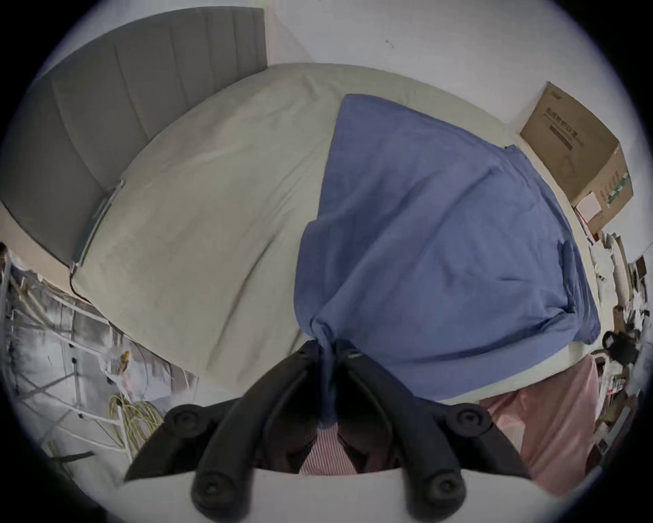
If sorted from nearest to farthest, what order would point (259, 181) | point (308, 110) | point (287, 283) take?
1. point (287, 283)
2. point (259, 181)
3. point (308, 110)

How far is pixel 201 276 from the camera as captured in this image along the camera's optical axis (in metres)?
0.138

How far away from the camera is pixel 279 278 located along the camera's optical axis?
0.473 feet

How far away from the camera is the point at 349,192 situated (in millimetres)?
203

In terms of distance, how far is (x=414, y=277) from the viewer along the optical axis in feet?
0.527

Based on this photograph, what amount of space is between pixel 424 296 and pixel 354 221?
9.6cm

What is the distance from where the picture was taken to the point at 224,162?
0.202m

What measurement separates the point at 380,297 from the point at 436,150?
27.5cm

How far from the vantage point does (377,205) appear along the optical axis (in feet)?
0.648

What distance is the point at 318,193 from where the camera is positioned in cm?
18.4

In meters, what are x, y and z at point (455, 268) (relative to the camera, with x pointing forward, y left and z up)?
(0.169, -0.130, -0.006)

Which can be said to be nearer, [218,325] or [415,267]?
[218,325]

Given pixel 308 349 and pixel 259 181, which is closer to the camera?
pixel 308 349

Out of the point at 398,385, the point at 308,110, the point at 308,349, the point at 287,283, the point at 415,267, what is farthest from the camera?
the point at 308,110

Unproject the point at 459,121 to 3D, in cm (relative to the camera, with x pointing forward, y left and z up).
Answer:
(34.9, -36.2, 38.4)

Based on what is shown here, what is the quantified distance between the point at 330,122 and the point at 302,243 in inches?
8.97

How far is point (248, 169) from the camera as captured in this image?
0.639ft

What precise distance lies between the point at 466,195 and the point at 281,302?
0.882 feet

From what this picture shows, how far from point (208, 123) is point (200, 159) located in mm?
147

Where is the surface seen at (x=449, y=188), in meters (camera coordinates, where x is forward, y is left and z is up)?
(0.209, -0.160, 0.097)

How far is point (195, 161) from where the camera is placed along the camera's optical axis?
0.673ft

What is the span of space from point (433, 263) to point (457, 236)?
5.6cm

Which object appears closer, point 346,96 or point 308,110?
point 308,110
